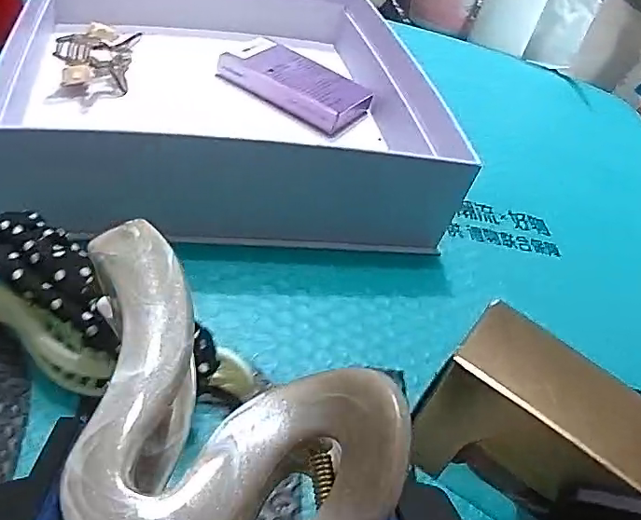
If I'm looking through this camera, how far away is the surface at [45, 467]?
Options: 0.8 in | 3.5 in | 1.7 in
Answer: 3.5 in
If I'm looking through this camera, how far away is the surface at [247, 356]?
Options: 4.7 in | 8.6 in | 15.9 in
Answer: 8.6 in
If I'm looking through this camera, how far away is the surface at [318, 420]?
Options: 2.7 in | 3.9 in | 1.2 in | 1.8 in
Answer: 3.9 in
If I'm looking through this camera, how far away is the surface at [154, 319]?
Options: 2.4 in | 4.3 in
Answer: 4.3 in
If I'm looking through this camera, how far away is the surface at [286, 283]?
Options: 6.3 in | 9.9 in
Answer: 9.9 in
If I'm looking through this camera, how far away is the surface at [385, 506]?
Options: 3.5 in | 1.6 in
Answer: 3.5 in
